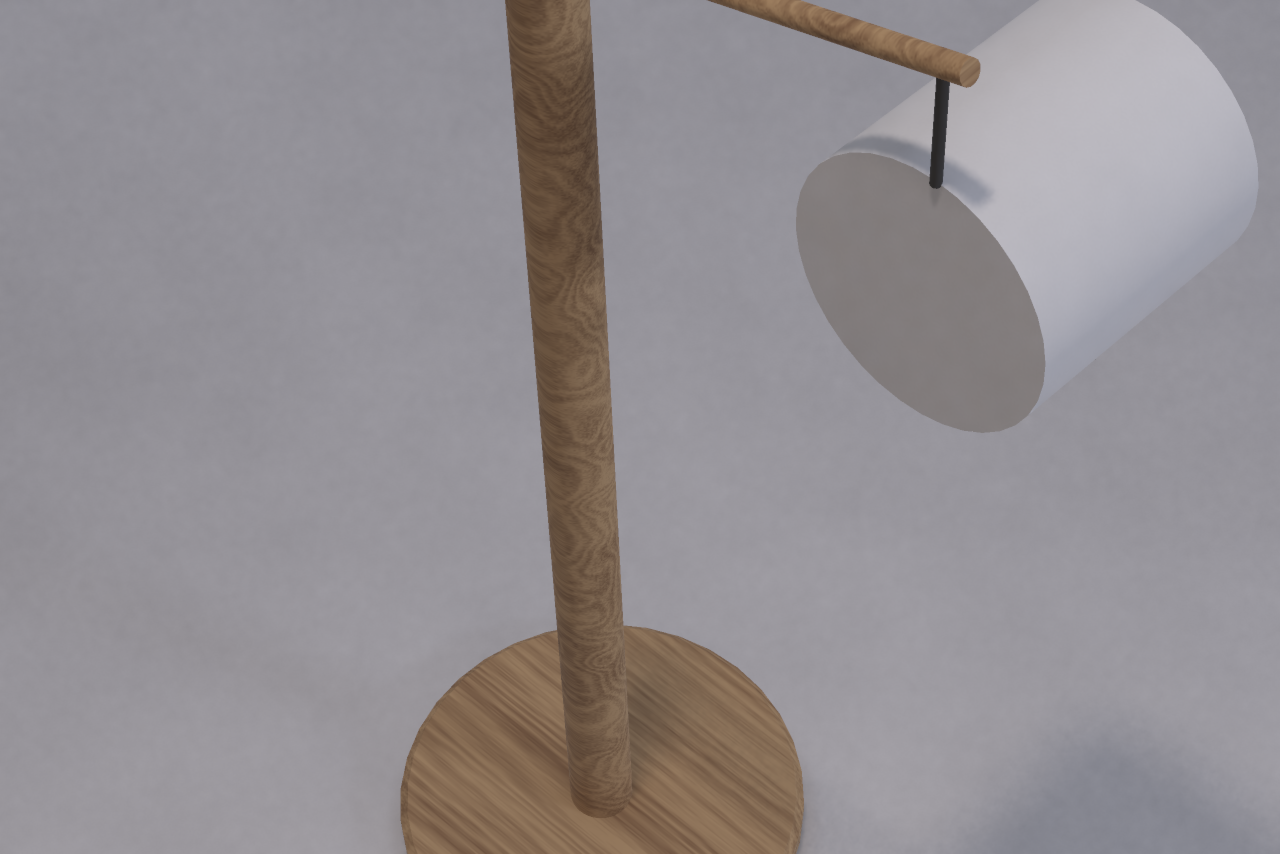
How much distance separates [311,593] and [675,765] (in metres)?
0.172

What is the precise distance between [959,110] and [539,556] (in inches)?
21.05

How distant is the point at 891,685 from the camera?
4.461 feet

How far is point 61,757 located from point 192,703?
5.5 centimetres

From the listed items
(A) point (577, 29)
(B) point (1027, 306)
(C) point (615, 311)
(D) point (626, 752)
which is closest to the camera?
(B) point (1027, 306)

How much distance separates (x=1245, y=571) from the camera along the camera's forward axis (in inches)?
54.59

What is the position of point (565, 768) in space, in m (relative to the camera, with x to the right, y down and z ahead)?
(-0.029, 0.131, 1.325)

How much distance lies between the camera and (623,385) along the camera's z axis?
1.449m

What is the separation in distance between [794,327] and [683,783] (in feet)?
0.769

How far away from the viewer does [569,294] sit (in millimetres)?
1050

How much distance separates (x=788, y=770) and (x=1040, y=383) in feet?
1.493

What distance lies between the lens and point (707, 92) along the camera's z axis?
5.060 ft

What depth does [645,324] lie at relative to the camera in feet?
4.813

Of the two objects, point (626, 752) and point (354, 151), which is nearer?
point (626, 752)

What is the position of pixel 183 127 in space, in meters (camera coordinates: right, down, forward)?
(-0.203, -0.133, 1.538)

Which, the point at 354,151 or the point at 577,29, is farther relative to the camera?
the point at 354,151

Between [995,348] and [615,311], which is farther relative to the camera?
[615,311]

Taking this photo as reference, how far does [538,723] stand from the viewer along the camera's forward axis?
1.337 meters

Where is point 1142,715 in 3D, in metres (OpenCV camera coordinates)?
(0.196, 0.113, 1.349)

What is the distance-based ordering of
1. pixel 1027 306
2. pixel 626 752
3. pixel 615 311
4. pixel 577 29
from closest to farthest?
1. pixel 1027 306
2. pixel 577 29
3. pixel 626 752
4. pixel 615 311

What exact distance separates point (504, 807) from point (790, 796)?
109 millimetres

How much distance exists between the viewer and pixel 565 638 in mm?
1215

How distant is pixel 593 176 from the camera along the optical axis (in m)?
1.014
